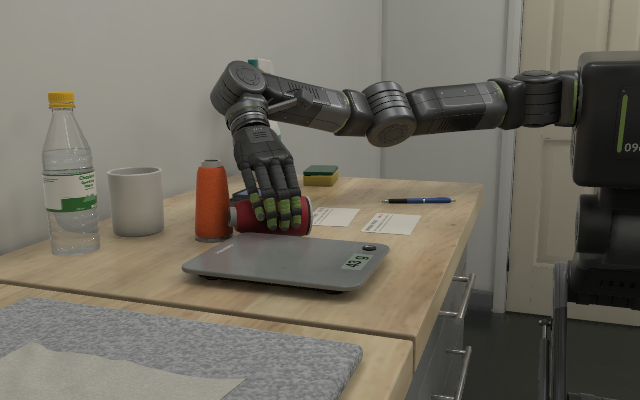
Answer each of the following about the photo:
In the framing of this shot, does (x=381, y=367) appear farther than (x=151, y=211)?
No

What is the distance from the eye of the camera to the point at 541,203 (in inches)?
104.04

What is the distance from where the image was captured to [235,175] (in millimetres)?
1418

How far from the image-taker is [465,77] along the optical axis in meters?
2.630

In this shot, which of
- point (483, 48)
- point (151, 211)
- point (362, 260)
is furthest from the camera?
point (483, 48)

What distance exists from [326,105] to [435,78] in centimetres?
179.5

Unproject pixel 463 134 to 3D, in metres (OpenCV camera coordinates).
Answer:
(0.649, -0.296, 2.682)

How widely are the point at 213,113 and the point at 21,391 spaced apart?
3.157 feet

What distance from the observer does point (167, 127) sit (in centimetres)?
115.9

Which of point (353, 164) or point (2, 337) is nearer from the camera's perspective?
point (2, 337)

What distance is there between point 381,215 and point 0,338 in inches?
24.69

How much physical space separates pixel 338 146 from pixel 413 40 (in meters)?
0.785

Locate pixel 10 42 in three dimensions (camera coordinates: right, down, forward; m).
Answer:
(-0.418, -0.213, 0.801)

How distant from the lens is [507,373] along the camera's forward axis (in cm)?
222.1

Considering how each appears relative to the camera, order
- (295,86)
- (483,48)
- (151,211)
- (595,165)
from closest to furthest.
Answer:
(151,211) → (295,86) → (595,165) → (483,48)

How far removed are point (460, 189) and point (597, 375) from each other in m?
1.400

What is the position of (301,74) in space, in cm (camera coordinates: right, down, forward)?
(-5.6, -38.3, 180.9)

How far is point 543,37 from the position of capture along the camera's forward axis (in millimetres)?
2495

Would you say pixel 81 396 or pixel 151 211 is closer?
pixel 81 396

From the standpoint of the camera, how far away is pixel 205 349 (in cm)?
48.7

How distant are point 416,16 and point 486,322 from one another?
1409mm

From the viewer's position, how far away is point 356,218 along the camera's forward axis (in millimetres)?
986

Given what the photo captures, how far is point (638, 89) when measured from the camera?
1.075 m
